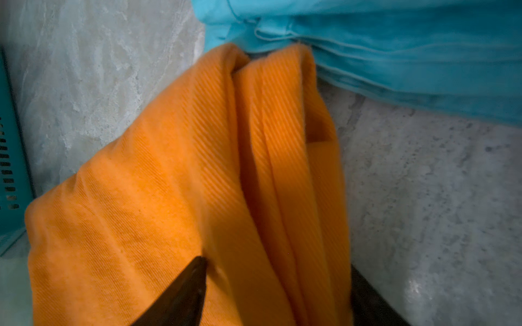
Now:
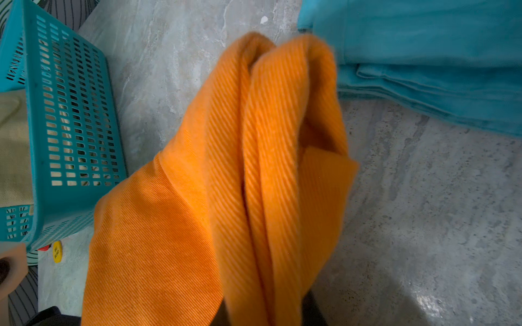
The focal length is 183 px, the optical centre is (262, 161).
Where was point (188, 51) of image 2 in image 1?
[90, 28]
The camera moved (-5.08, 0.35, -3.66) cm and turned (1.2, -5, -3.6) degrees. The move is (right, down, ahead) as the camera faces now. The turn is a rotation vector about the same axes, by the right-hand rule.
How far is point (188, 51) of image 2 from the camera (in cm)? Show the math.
Match in image 1: (90, 28)
Lens distortion: small, but non-square pixels can throw off triangulation
Depth by eye ≈ 23.2 cm
